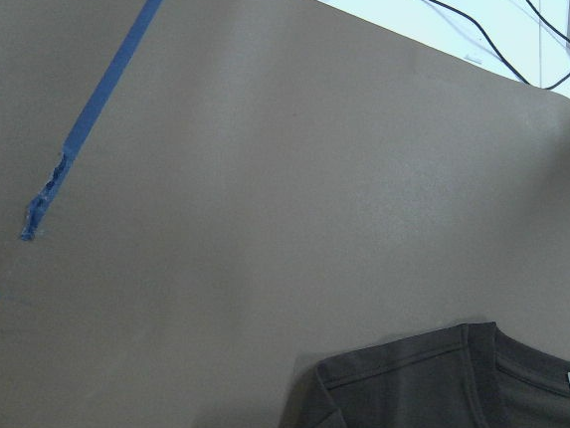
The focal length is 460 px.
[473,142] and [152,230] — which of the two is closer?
[152,230]

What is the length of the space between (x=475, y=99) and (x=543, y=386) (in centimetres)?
22.2

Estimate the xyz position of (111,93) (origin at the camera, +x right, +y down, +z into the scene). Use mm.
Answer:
(-110, -77, 298)

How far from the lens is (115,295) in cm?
25.0

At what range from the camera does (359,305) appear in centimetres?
28.2

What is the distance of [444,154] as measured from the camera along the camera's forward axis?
0.35 metres

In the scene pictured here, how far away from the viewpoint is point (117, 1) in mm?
328

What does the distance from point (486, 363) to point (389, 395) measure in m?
0.07

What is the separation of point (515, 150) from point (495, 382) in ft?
0.60

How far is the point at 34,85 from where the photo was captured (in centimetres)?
28.7

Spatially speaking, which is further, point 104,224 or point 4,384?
point 104,224

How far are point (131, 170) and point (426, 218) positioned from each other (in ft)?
0.64

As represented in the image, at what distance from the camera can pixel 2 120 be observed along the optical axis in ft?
0.90

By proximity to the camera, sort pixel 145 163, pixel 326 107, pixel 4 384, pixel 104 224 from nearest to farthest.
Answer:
pixel 4 384 → pixel 104 224 → pixel 145 163 → pixel 326 107

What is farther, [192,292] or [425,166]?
[425,166]

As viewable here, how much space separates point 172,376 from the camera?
24.1 cm

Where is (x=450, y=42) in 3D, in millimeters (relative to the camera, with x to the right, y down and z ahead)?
(198, -206, 554)

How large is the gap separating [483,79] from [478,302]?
197mm

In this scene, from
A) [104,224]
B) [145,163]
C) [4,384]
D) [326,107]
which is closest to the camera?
[4,384]

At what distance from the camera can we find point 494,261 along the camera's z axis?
1.046 feet

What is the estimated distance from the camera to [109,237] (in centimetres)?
26.2

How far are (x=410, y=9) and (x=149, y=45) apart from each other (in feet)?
1.20

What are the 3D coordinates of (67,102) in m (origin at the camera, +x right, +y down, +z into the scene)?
(-0.134, -0.069, 0.288)
